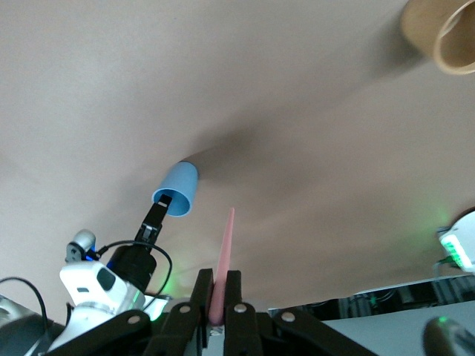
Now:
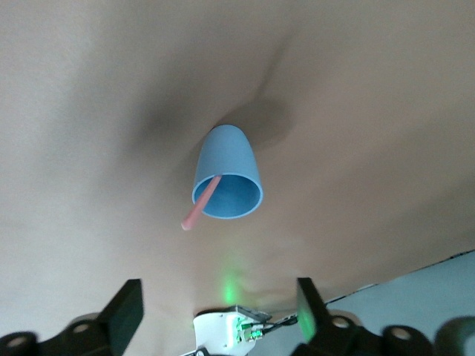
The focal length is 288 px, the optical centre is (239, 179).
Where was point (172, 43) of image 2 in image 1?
[169, 113]
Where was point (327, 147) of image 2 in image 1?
[246, 194]
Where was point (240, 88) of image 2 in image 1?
[200, 146]
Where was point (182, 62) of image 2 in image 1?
[172, 124]
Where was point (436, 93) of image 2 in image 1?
[310, 182]
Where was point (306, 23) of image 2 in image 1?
[240, 126]
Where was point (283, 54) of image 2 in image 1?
[227, 137]
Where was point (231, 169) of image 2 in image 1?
[179, 188]
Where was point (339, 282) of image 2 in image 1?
[249, 299]
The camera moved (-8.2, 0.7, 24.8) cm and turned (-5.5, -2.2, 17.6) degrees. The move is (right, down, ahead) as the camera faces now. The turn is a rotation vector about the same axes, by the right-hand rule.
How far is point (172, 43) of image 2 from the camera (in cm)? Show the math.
Same point in image 1: (169, 113)
Lens distortion: small
With the camera's turn undone = (169, 113) rotated by (5.5, 2.2, -17.6) degrees = (158, 108)
Parallax in y = 108 - 43 = 65 px
Pixels from centre = 108 - 179 = -71 px
Depth = (focal length * move down - pixels from centre * move ahead) / parallax = (288 * 0.7 - (-71) * 24.8) / 65 = (201.6 - (-1760.8)) / 65 = 1962.4 / 65 = 30.2 cm
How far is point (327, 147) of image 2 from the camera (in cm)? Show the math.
Same point in image 1: (246, 194)
Lens distortion: small
With the camera's turn undone = (246, 194) rotated by (5.5, 2.2, -17.6) degrees = (257, 162)
Parallax in x = 257 - 327 = -70 px
Pixels from centre = 257 - 239 = 18 px
Depth = (focal length * move right - pixels from centre * move ahead) / parallax = (288 * (-8.2) - 18 * 24.8) / (-70) = (-2361.6 - 446.4) / (-70) = -2808 / (-70) = 40.1 cm
